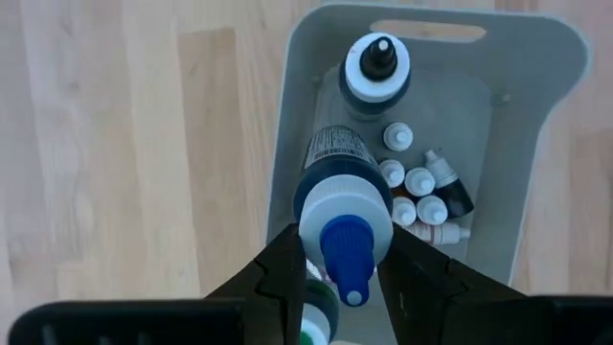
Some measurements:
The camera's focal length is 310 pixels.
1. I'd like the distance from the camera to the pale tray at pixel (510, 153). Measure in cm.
18.4 centimetres
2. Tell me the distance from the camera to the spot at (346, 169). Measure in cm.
10.1 centimetres
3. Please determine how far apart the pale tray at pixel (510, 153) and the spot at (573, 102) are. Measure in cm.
7.1 centimetres
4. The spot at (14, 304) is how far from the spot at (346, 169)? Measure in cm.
36.1 centimetres
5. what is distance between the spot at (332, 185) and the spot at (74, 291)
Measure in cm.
30.2 centimetres
